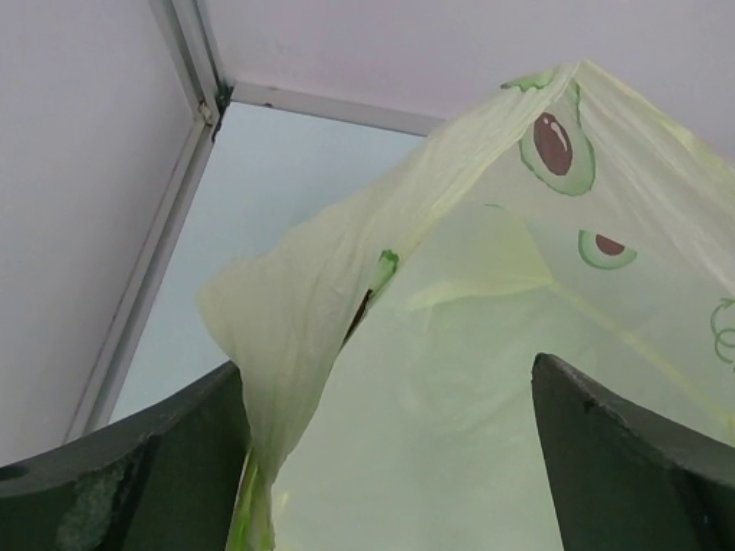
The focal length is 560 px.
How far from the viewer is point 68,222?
38.7 cm

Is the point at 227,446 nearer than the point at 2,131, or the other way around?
the point at 227,446

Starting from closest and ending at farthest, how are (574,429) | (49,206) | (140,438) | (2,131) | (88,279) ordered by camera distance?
(140,438)
(574,429)
(2,131)
(49,206)
(88,279)

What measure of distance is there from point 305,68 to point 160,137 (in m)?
0.138

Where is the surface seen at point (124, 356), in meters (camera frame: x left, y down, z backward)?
(0.183, 0.061, -0.431)

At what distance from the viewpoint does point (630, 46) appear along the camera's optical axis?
0.412 metres

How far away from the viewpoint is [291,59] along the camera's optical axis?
1.645 ft

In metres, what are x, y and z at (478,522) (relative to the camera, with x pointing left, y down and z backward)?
(-0.074, 0.165, -0.362)

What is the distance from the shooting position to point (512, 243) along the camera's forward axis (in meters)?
0.439

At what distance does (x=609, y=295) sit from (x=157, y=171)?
1.273 feet

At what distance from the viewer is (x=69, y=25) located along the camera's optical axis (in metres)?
0.356

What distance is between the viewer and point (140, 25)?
432mm

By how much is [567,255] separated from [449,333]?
11.1cm

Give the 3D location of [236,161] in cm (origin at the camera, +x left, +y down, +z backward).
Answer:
(11.1, -9.6, -49.0)

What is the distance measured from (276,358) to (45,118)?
0.984ft

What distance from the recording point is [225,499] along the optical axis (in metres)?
0.123

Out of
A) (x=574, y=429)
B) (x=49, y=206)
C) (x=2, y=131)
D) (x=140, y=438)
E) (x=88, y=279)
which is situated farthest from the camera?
(x=88, y=279)

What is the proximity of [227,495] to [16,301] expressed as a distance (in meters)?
0.291

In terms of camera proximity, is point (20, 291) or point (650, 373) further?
point (650, 373)

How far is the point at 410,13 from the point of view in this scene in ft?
1.418

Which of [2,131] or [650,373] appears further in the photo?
[650,373]

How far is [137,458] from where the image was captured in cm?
8.4

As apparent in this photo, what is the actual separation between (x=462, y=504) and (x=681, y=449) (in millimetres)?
312
